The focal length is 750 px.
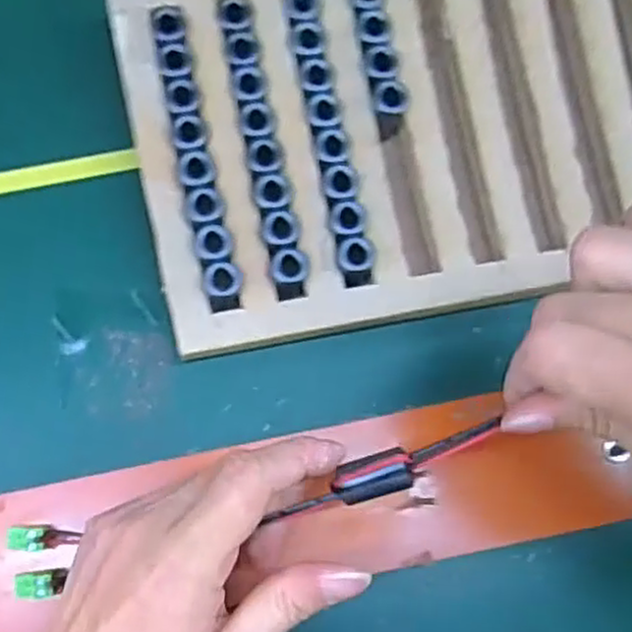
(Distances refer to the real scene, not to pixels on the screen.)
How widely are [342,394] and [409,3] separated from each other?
0.188 meters

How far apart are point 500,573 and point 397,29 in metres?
0.265

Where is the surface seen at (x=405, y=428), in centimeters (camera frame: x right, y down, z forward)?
(4.2, 5.5, 36.2)

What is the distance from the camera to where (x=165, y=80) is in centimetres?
37.0

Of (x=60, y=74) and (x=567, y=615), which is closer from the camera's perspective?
(x=567, y=615)

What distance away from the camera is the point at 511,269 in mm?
370

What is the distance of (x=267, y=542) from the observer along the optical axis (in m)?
0.311

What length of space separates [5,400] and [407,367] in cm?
19.8

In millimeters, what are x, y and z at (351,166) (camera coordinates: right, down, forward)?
(15, -65, 369)

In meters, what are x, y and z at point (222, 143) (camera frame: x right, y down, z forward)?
(-0.044, -0.076, 0.366)

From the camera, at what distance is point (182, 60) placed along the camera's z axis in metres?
0.374

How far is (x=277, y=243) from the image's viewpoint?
35.5cm

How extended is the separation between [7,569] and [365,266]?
213 millimetres

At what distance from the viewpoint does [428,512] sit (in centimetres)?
35.2

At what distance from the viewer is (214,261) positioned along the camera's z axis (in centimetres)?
34.9

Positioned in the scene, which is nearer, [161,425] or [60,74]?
[161,425]

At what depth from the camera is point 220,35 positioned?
0.378 metres

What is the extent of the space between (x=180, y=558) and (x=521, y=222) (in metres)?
0.230

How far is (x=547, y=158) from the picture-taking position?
1.295ft

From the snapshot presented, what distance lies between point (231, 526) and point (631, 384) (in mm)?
142
